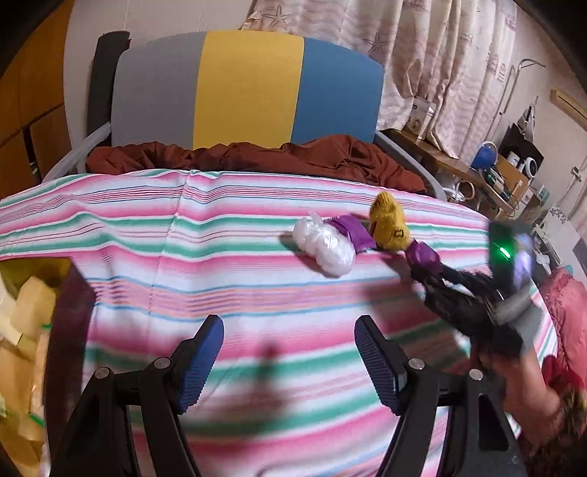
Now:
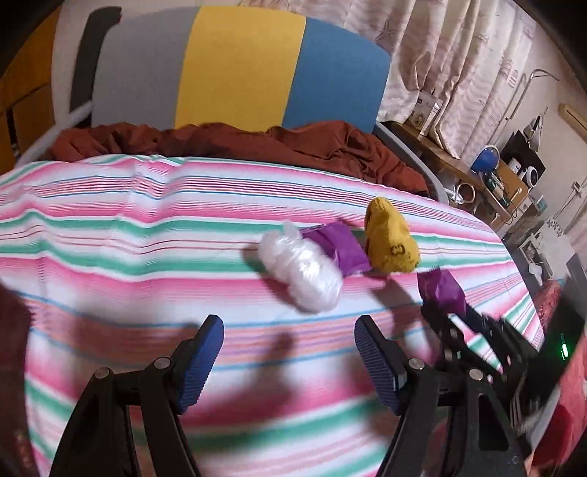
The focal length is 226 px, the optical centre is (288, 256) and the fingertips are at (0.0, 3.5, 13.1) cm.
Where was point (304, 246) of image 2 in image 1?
[326, 227]
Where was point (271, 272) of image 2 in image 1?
[302, 248]
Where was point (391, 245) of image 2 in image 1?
[393, 229]
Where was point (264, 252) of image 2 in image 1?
[296, 235]
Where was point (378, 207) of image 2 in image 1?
[382, 200]
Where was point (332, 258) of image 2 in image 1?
[346, 236]
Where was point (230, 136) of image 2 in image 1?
[256, 153]
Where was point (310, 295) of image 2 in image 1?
[332, 261]
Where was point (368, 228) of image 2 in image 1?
[373, 217]
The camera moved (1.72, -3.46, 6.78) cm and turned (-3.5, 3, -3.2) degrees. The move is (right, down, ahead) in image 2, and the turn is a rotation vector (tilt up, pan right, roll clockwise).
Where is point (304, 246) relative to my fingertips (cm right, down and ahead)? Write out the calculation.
Same point in image 1: (326, 227)
Lens distortion: small
With the camera's turn undone = (326, 227) rotated by (3.5, -3, 3.2) degrees = (316, 215)
Shift in y = 215 - 246 = -31 px
Pixels from centre = 215 - 256 = -41 px
Depth = (focal length * move down - pixels from centre * move ahead) / shift = (226 * (-3.46) - (-41) * 6.78) / (-31) = (-781.96 - (-277.98)) / (-31) = -503.98 / (-31) = 16.3 cm
Right of the camera = (x - centre x) * depth / focal length = (304 - 288) * 16.3 / 226 = 1.2 cm
Down from the camera = (y - centre y) * depth / focal length = (246 - 256) * 16.3 / 226 = -0.7 cm
From the fingertips = (right, down, depth) - fingertips = (1.2, -0.7, 16.3) - (0.0, 3.5, 13.1) = (1.2, -4.2, 3.2) cm
If I closed now, would that point be between the fingertips? no
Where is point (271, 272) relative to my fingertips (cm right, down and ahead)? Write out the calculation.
Same point in image 1: (302, 248)
Lens distortion: small
With the camera's turn undone = (302, 248) rotated by (3.5, -3, 3.2) degrees = (291, 235)
Shift in y = 235 - 272 = -37 px
Pixels from centre = 235 - 256 = -21 px
Depth = (focal length * move down - pixels from centre * move ahead) / shift = (226 * (-3.46) - (-21) * 6.78) / (-37) = (-781.96 - (-142.38)) / (-37) = -639.58 / (-37) = 17.3 cm
Right of the camera = (x - centre x) * depth / focal length = (271 - 288) * 17.3 / 226 = -1.3 cm
Down from the camera = (y - centre y) * depth / focal length = (272 - 256) * 17.3 / 226 = 1.2 cm
From the fingertips = (right, down, depth) - fingertips = (-1.3, 1.2, 17.3) - (0.0, 3.5, 13.1) = (-1.3, -2.3, 4.2) cm
If I closed now, would that point be between the fingertips? no
